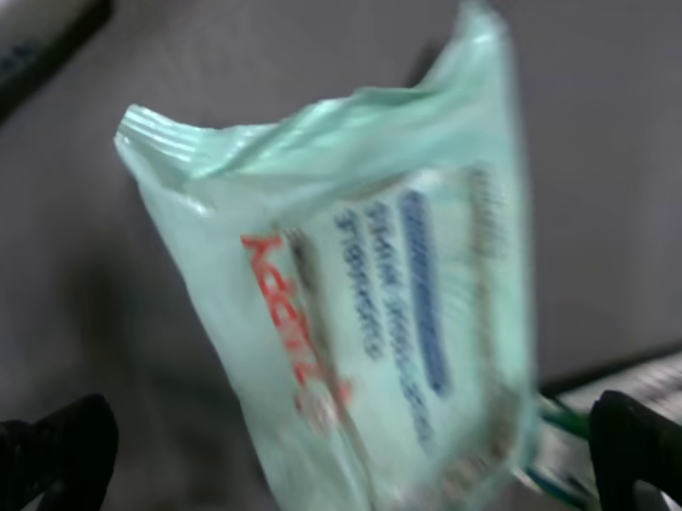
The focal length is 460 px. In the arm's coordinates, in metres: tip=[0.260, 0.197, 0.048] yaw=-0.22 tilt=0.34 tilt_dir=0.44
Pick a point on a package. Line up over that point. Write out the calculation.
Package: pixel (340, 215)
Spot straight below the gripper: (348, 416)
Error right in the picture: about -0.003 m
Error up in the picture: about 0.043 m
Picture right, in the arm's axes = (cos(yaw), sin(yaw)) = (cos(-0.22), sin(-0.22)) = (0.976, -0.218)
Picture up, in the arm's axes = (-sin(yaw), cos(yaw)) = (0.218, 0.976)
Move = error right * picture right + error up * picture up = -0.003 * (0.976, -0.218) + 0.043 * (0.218, 0.976) = (0.006, 0.043) m
Target = tip + move = (0.260, 0.197) + (0.006, 0.043) = (0.266, 0.240) m
Distance to move = sqrt(0.006^2 + 0.043^2) = 0.043 m
Lined up before moving (within 0.02 m)? 0.043 >= 0.02, so no
